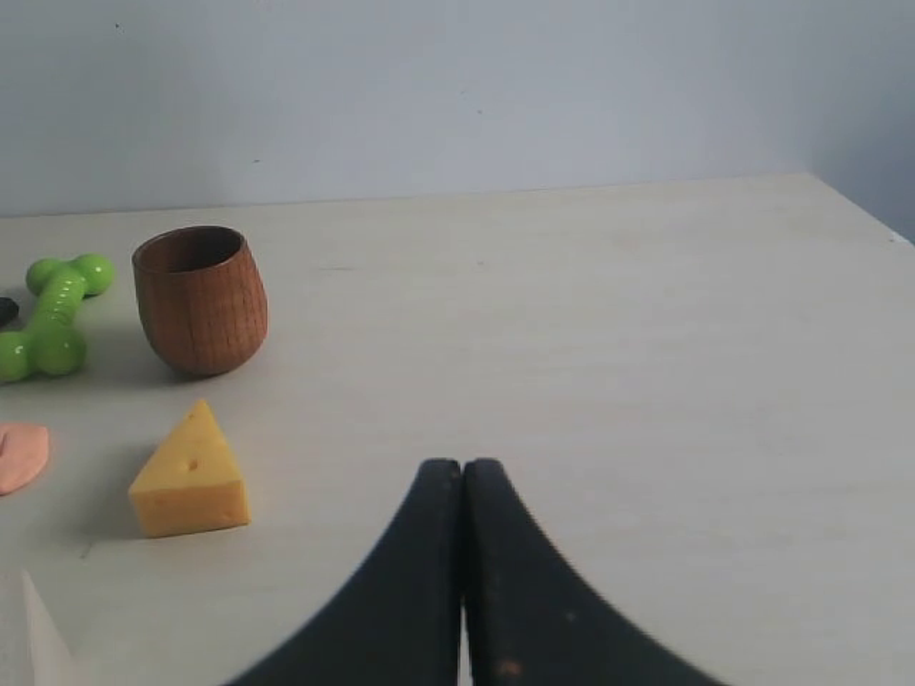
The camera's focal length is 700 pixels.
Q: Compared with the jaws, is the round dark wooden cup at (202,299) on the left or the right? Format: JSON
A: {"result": "left"}
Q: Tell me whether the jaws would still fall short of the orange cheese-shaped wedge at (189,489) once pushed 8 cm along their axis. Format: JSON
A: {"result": true}
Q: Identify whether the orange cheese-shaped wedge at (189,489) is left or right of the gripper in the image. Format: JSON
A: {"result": "left"}
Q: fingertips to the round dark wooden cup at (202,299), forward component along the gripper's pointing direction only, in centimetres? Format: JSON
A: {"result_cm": 27.1}
